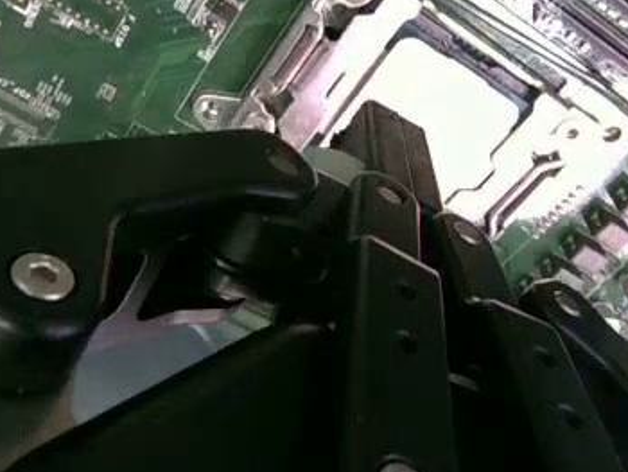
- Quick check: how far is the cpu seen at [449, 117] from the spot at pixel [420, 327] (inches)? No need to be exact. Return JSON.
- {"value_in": 4}
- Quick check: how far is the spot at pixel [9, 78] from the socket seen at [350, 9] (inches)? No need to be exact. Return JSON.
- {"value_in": 4}
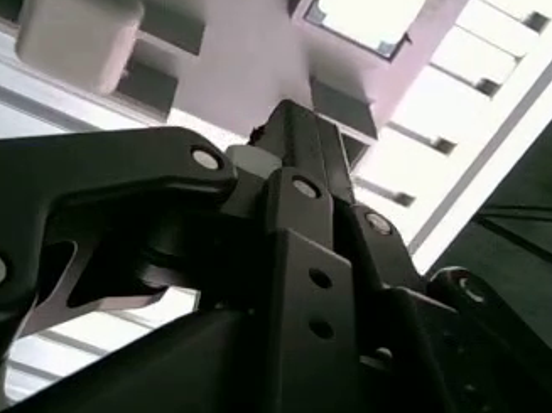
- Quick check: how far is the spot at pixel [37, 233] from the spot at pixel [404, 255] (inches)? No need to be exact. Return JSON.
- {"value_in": 3}
